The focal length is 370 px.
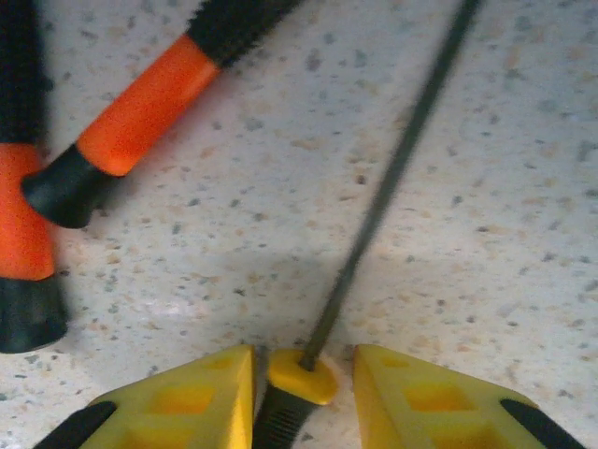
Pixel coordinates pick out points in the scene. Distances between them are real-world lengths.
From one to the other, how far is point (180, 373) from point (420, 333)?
0.185 ft

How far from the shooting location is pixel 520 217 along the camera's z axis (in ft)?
0.266

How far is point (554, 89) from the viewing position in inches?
2.95

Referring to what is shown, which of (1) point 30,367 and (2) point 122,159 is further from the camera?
(1) point 30,367

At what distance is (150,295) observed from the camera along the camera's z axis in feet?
0.309

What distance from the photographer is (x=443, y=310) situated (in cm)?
8.8

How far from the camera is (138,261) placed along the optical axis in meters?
0.093

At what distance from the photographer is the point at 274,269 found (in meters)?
0.090

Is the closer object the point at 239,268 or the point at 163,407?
the point at 163,407

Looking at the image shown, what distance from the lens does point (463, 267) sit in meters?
0.085

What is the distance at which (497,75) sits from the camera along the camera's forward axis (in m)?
0.075

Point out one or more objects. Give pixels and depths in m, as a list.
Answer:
- yellow-collared screwdriver (301, 376): 0.086 m

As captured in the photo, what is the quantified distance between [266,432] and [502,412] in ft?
0.181

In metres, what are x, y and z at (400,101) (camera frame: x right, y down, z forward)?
(0.022, -0.027, 0.078)

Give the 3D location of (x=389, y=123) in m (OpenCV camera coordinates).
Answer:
(0.019, -0.023, 0.080)

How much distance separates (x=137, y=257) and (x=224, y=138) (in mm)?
38

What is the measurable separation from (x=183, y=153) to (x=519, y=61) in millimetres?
75
